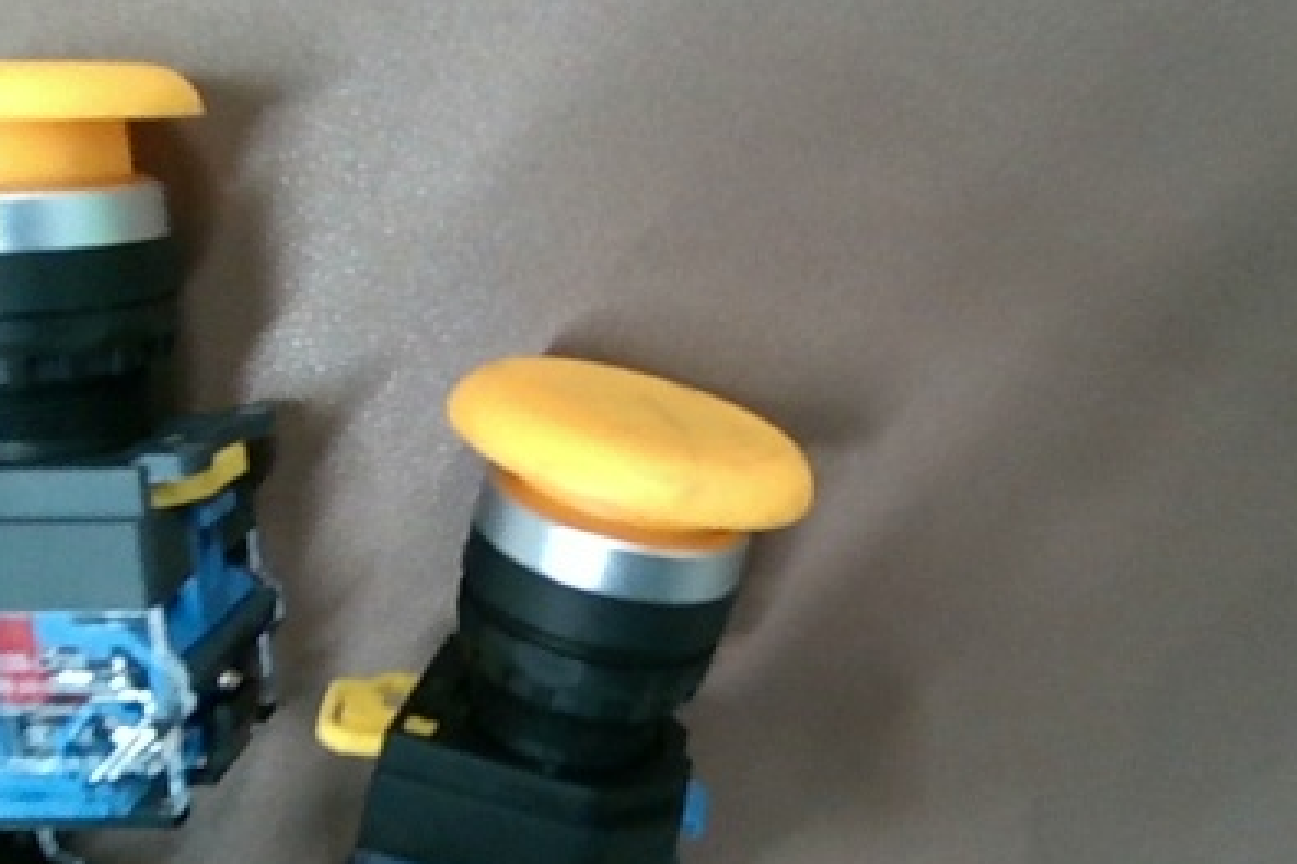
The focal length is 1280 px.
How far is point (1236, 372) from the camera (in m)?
0.150
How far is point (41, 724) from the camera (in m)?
0.133
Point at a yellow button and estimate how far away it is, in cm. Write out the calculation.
Location: (641, 451)
Edge pixels: (455, 391), (807, 508)
Size in pixels = √((807 − 455)² + (508 − 391)²) = 371 px
Actual size ≈ 3.7 cm
Distance = focal length × actual size / size in pixels = 1280 × 3.7 / 371 = 12.8 cm
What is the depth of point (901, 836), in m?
0.162
